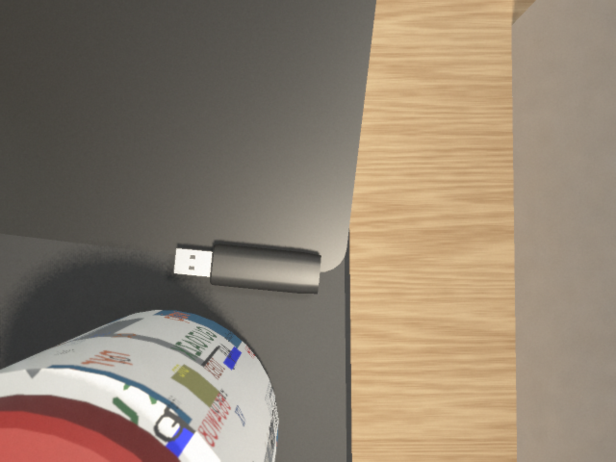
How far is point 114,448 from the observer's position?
102 millimetres

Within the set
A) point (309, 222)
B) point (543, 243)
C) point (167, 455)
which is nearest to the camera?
point (167, 455)

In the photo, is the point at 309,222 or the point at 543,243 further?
the point at 543,243

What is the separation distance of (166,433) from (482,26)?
1.080 metres

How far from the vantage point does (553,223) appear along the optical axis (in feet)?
2.972

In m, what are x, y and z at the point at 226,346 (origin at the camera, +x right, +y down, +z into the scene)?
(-0.024, 0.034, 0.195)

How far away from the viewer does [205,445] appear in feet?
0.395

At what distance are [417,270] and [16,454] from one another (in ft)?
3.300

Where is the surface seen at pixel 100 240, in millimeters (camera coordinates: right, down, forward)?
(-70, 3, 224)

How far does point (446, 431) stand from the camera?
1.079 m

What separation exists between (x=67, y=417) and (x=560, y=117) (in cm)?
87.6

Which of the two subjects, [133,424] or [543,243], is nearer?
[133,424]

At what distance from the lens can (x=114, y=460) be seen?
101 mm

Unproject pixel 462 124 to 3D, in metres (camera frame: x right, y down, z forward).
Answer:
(0.251, -0.173, 1.083)

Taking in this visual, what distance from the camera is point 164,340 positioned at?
16.5 cm

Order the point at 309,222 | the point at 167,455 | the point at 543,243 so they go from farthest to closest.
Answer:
1. the point at 543,243
2. the point at 309,222
3. the point at 167,455

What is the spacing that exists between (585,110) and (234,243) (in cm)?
69.4

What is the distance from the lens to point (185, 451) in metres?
0.118

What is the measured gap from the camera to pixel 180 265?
0.214 m

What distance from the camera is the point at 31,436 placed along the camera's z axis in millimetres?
101

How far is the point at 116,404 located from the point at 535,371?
0.960 metres
